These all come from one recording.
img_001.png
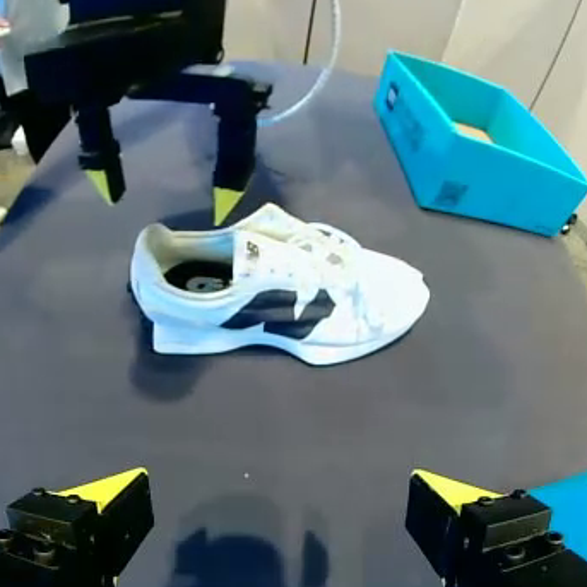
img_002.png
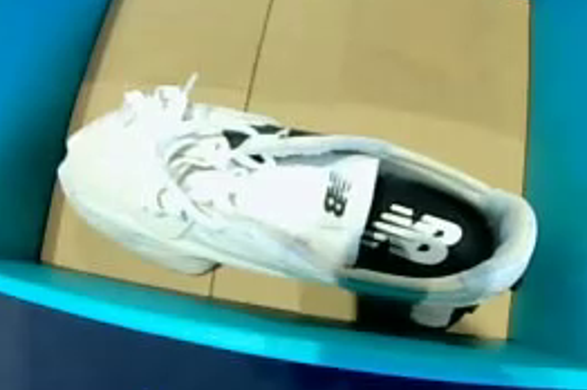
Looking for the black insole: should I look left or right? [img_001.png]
left
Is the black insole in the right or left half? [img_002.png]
right
